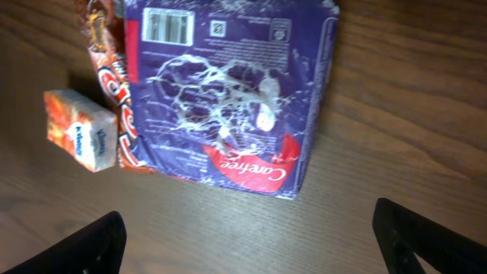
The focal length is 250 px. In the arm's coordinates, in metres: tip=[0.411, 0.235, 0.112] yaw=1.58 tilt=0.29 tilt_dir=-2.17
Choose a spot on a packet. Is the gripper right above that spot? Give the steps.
Packet: pixel (81, 122)
Where the gripper would land: (265, 167)
Gap right in the image ≈ -0.154 m
Gap up in the image ≈ 0.016 m
Image right, in the arm's axes = (cos(yaw), sin(yaw)) = (cos(1.58), sin(1.58)) = (-0.009, 1.000)
Image up, in the arm's axes = (-sin(yaw), cos(yaw)) = (-1.000, -0.009)
Move = gap right · image right + gap up · image up = -0.154 · (-0.009, 1.000) + 0.016 · (-1.000, -0.009) = (-0.015, -0.154) m
New position = tip + move = (0.411, 0.235) + (-0.015, -0.154) = (0.396, 0.081) m
Length of the move = √((-0.015)² + (-0.154)²) = 0.155 m
Lined up (within 0.02 m)? 0.155 ≥ 0.02, so no
